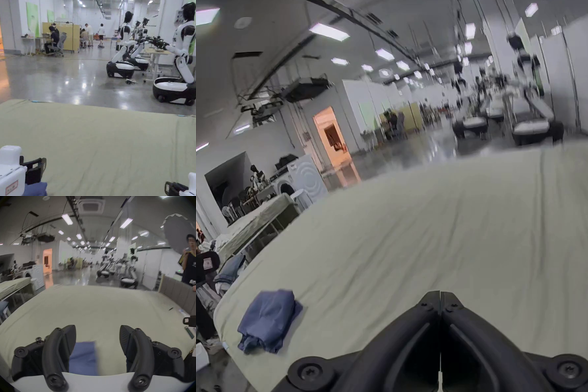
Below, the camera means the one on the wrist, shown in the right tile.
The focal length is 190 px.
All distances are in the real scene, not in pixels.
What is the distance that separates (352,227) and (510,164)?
0.678 meters

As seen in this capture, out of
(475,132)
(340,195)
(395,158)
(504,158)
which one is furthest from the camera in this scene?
(395,158)

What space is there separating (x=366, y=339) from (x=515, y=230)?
0.379 meters

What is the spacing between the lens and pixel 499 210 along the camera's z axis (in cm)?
43.1

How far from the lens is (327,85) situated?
6.606 meters

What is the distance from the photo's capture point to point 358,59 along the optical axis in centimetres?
681.7

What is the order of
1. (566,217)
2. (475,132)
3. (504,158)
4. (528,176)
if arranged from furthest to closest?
1. (475,132)
2. (504,158)
3. (528,176)
4. (566,217)

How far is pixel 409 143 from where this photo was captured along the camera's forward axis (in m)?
5.770

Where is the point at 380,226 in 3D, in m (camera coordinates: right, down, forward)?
(-0.038, 0.097, 0.605)

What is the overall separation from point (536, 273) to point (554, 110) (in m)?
4.216

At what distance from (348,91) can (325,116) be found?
4.948 ft

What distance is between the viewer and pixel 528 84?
1535mm

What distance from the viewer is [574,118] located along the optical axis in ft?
6.331

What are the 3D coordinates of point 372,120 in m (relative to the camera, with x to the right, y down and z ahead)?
(-0.932, -3.247, 7.789)

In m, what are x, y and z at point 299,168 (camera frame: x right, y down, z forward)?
(-1.422, -0.423, 2.671)

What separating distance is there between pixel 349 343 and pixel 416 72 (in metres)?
8.620

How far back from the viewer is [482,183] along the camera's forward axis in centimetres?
60.4

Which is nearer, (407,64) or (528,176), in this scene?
(528,176)

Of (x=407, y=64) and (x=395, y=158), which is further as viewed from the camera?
(x=407, y=64)

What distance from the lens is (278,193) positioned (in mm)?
2748

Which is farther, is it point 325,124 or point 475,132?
point 325,124

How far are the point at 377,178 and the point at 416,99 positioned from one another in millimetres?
7255

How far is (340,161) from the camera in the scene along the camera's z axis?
8.001 m
